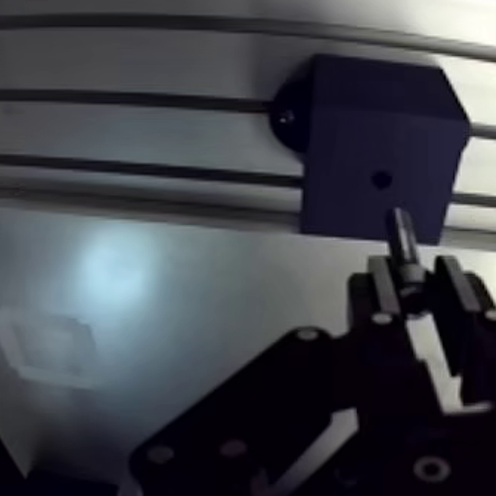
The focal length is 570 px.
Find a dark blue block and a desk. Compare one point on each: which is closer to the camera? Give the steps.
Dark blue block: pixel (376, 125), depth ≈ 25.9 cm
Desk: pixel (132, 31), depth ≈ 30.2 cm
Compare the depths: 25.9 < 30.2
Closer: dark blue block
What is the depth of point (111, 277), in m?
0.40
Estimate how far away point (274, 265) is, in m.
0.39
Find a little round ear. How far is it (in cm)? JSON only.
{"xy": [285, 116], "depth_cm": 32.0}
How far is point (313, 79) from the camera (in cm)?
28.5
